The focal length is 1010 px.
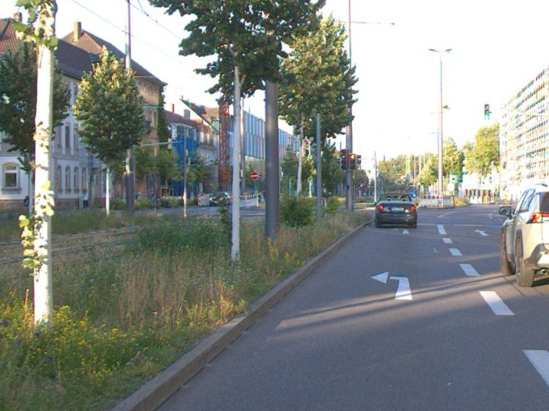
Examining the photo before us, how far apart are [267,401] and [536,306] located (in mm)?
7187

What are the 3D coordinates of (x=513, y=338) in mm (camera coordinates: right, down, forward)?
(2549, 1371, 10650)

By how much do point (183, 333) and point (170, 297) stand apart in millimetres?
2580

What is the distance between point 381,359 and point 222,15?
10.1 m

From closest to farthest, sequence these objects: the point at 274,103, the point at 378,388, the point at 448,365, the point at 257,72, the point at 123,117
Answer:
1. the point at 378,388
2. the point at 448,365
3. the point at 257,72
4. the point at 274,103
5. the point at 123,117

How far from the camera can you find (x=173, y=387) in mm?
7614

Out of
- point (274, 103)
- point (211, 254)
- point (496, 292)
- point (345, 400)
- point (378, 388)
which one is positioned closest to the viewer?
point (345, 400)

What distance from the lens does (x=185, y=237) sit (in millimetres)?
19495

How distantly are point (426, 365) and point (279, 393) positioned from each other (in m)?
1.76

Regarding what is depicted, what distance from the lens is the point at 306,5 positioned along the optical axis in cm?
1894

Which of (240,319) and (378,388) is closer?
(378,388)

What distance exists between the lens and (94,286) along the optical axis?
12796 millimetres

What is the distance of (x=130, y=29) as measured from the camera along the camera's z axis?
55.9 metres

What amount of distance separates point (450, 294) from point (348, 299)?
5.99 feet

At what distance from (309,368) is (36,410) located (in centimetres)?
338

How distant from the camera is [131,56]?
56.0 metres

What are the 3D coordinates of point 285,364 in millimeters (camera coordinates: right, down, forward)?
(102, 1344, 9053)

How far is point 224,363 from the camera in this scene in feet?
29.8

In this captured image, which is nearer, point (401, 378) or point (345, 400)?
point (345, 400)

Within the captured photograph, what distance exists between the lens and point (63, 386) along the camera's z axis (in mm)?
6929

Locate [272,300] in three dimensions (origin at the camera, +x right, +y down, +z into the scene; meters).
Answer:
(-0.01, 1.18, 13.30)

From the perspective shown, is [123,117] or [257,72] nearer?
[257,72]

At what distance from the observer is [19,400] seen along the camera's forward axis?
5.46m
